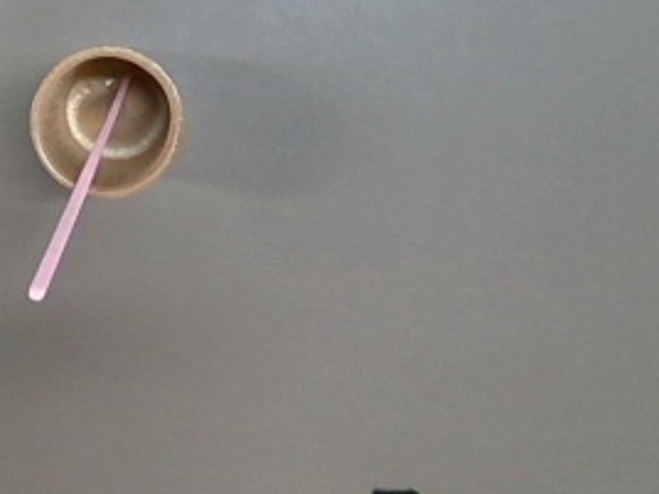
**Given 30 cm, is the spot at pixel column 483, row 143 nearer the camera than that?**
no

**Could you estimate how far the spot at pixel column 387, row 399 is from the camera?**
0.679 m

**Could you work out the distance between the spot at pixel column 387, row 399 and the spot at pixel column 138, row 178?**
0.256 m

